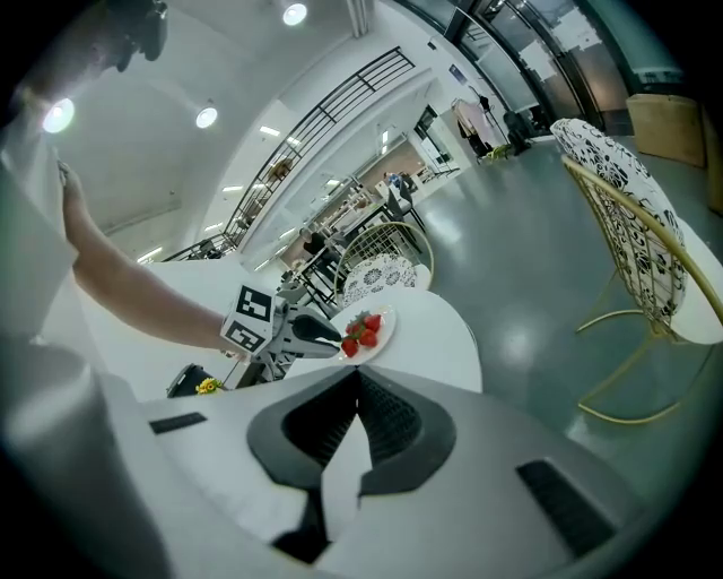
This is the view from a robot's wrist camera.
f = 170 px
how far away is the point at (447, 266) from the camera in this shot
Answer:
Approx. 1.56 metres
How far does the camera sit from the point at (447, 230)?
Answer:
Approx. 2.05 metres
Estimate the camera's range to the point at (264, 258).
Answer:
Approx. 5.23 metres
Give me the range from the camera to the point at (216, 244).
Answer:
Approx. 4.74 metres
I'd like to know which is nearer the camera: the point at (363, 334) or the point at (365, 166).
Answer:
The point at (363, 334)
